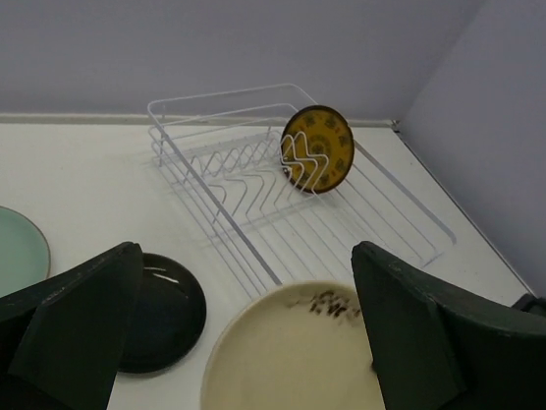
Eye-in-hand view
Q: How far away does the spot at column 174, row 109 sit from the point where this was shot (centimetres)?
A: 71.8 centimetres, roughly.
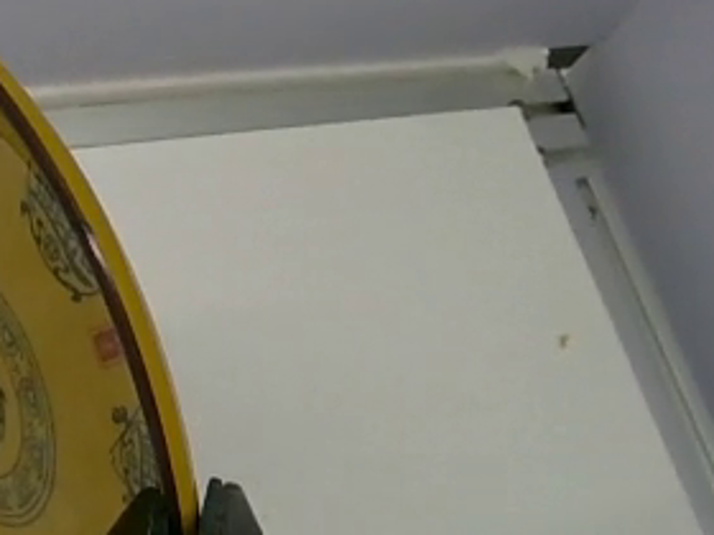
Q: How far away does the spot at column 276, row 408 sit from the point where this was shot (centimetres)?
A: 41.2 centimetres, roughly.
